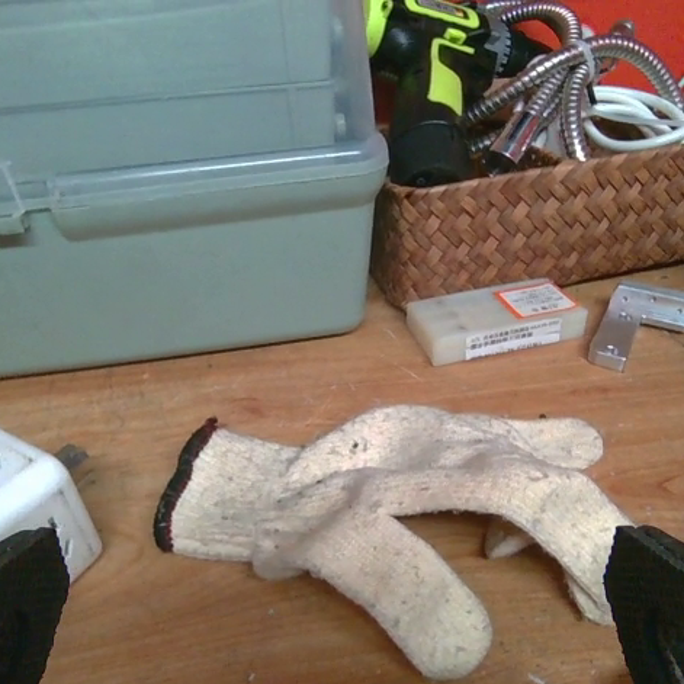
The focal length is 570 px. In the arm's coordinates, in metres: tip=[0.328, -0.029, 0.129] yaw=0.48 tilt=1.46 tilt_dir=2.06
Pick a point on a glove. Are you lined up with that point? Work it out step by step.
Glove: pixel (408, 487)
Going straight down, the gripper lands: below the picture
Gap right in the picture ≈ 0.022 m
Gap up in the picture ≈ 0.085 m
Picture right, in the arm's axes = (cos(yaw), sin(yaw)) = (cos(0.48), sin(0.48)) = (0.887, 0.462)
Picture up, in the arm's axes = (-sin(yaw), cos(yaw)) = (-0.462, 0.887)
Move = gap right * picture right + gap up * picture up = 0.022 * (0.887, 0.462) + 0.085 * (-0.462, 0.887) = (-0.020, 0.086) m
New position = tip + move = (0.328, -0.029) + (-0.020, 0.086) = (0.308, 0.057) m
Length of the move = sqrt((-0.020)^2 + 0.086^2) = 0.088 m
Lined up (within 0.02 m)? 0.088 >= 0.02, so no
